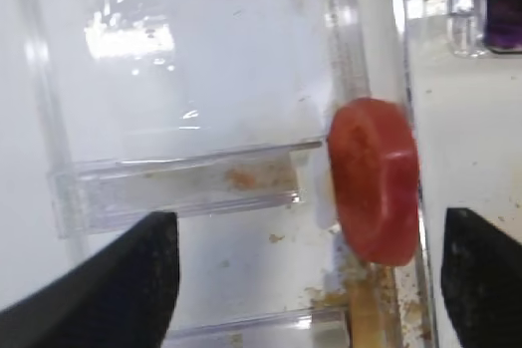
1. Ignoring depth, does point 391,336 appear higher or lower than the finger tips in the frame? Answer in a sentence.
Point 391,336 is lower in the frame.
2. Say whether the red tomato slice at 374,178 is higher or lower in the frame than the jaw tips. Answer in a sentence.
The red tomato slice at 374,178 is higher in the frame.
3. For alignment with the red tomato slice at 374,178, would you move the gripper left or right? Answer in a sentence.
With the gripper as reference, the red tomato slice at 374,178 sits to the right.
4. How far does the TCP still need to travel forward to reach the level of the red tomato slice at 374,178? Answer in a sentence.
Along the tool axis, the red tomato slice at 374,178 sits beyond the tool tip by 10.4cm.
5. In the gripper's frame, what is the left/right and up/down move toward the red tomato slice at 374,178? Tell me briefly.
It's 3.1cm right and 3.5cm down.
